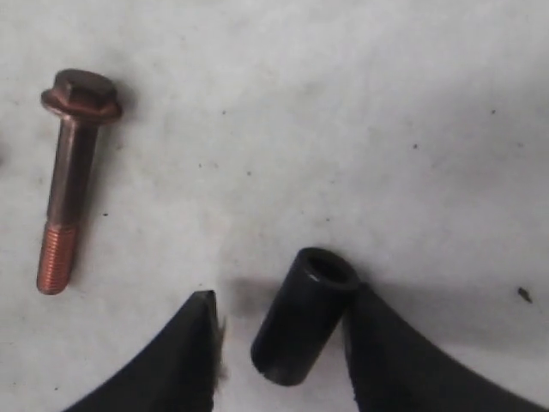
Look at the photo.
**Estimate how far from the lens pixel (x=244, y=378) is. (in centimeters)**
13.1 centimeters

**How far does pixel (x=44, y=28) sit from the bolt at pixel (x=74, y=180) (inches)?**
1.6 inches

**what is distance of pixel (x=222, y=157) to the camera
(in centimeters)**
11.2 centimeters

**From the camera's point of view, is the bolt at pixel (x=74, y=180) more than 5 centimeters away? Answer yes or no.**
Yes

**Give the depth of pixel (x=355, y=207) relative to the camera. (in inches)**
4.1 inches

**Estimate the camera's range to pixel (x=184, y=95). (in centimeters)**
10.9 centimeters

